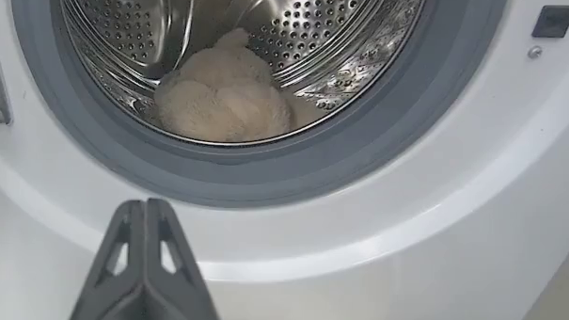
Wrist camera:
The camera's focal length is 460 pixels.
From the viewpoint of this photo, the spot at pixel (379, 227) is 45.6 cm away.
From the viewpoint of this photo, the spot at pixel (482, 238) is 45.5 cm away.
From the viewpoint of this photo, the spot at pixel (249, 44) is 72.5 cm away.
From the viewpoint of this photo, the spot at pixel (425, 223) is 44.8 cm away.
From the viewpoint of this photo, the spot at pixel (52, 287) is 42.4 cm away.
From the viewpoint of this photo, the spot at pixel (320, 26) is 73.0 cm away.
